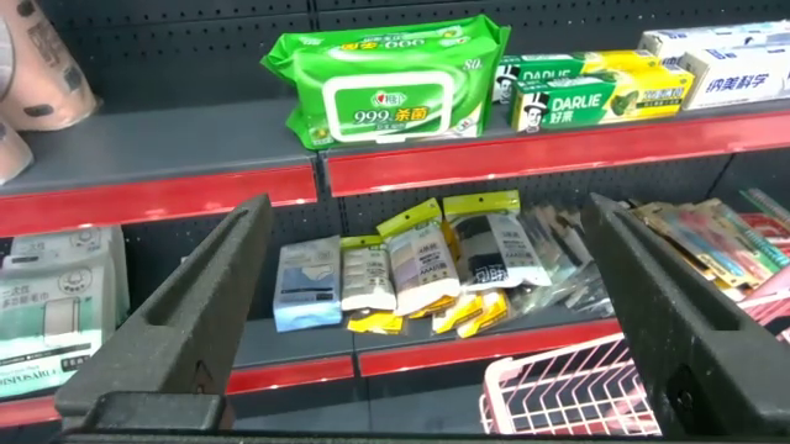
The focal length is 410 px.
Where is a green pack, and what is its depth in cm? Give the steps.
Pixel: (393, 82)
Opposite edges: (383, 29), (394, 141)
Size in pixels = √((394 - 383)² + (141 - 29)²) = 113 px
True size ≈ 10.2 cm
Distance from the camera = focal length × true size / size in pixels = 410 × 10.2 / 113 = 37.0 cm
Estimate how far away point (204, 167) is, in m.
0.402
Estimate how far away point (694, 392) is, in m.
0.079
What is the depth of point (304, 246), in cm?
81.1
